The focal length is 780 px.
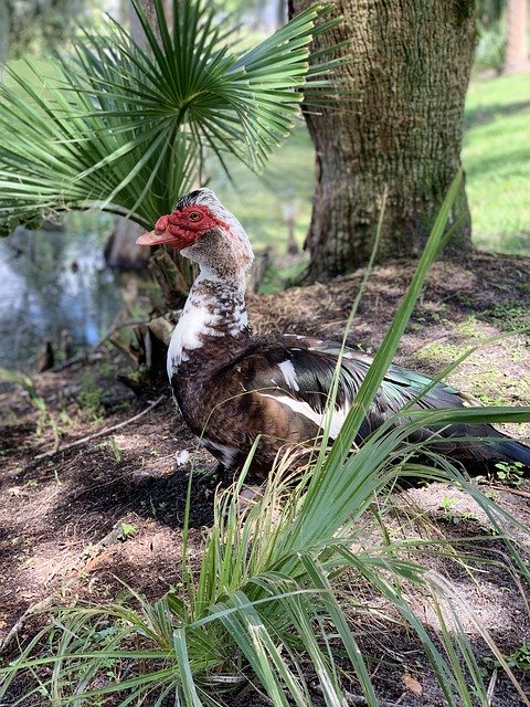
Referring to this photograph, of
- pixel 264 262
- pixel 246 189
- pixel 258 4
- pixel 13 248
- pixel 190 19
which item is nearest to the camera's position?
pixel 190 19

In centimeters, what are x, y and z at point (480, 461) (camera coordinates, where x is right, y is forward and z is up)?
(81, 294, -41)

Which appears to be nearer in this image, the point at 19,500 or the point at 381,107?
the point at 19,500

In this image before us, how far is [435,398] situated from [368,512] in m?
0.52

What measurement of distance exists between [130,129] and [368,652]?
8.67ft

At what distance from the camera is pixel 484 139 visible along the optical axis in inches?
527

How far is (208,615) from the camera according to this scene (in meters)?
1.99

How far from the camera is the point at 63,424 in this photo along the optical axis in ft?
16.4

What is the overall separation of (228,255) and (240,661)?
1.64 meters

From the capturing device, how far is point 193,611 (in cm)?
213

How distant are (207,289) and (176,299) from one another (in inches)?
62.3

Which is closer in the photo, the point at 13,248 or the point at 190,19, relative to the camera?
the point at 190,19

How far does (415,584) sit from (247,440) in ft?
3.16

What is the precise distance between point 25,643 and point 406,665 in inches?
50.1

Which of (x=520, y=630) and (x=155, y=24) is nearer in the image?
(x=520, y=630)

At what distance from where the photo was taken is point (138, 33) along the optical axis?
679 centimetres

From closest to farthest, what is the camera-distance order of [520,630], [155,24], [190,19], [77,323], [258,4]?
1. [520,630]
2. [190,19]
3. [155,24]
4. [77,323]
5. [258,4]

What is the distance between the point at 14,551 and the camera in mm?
3285

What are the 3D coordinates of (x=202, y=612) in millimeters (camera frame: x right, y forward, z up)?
(-168, 2107, -699)

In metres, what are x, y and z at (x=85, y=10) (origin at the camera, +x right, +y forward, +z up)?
(-5.06, 21.98, 9.66)

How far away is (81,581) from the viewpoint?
294 cm

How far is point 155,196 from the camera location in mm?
4254

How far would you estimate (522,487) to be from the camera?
124 inches
